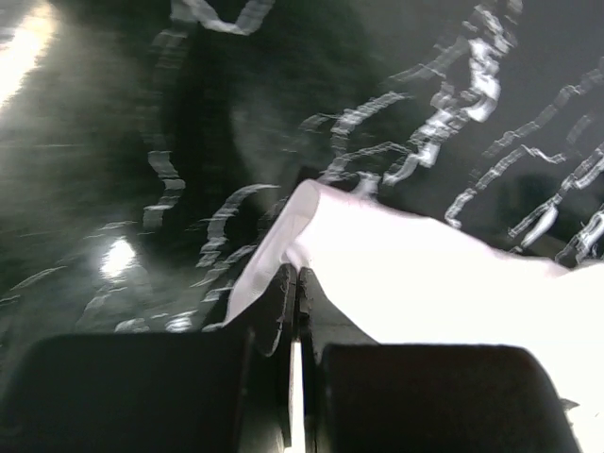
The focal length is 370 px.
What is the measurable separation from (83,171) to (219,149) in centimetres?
4.1

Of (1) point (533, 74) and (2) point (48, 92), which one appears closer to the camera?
(2) point (48, 92)

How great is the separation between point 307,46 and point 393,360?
109 mm

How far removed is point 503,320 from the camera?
22.9cm

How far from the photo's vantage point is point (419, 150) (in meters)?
0.15

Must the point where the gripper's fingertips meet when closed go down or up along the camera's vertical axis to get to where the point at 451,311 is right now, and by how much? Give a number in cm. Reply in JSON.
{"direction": "down", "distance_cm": 2.7}

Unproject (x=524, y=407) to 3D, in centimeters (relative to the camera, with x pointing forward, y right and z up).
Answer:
(3.0, 1.8, -1.5)

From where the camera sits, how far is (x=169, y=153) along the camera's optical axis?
4.53 inches

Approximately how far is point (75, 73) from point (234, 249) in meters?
0.07

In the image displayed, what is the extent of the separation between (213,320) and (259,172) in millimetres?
65

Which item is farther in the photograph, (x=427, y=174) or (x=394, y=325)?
(x=394, y=325)

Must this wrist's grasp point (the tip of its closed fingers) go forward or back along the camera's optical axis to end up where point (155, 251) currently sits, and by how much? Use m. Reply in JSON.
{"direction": "back", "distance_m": 0.021}

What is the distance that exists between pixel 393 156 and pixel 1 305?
0.15 m

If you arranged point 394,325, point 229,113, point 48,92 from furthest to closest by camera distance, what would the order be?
point 394,325 > point 229,113 > point 48,92

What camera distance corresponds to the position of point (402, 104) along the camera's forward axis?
138 mm

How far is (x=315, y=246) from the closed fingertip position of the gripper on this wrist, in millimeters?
15

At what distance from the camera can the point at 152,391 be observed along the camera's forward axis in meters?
0.03

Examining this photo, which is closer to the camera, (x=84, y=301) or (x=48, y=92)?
(x=48, y=92)

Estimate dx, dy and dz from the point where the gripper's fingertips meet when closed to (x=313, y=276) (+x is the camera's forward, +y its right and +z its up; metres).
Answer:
(-0.019, 0.006, 0.003)

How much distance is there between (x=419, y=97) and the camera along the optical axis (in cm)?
14.0

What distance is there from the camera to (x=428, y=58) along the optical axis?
0.13 metres

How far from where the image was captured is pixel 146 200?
0.12 m

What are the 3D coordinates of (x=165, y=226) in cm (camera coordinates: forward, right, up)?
(12.6, -4.7, 0.1)

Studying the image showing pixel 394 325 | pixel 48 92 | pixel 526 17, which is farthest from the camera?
pixel 394 325

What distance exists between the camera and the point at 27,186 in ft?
0.34

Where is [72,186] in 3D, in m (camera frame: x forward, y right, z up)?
(0.109, -0.069, 0.013)
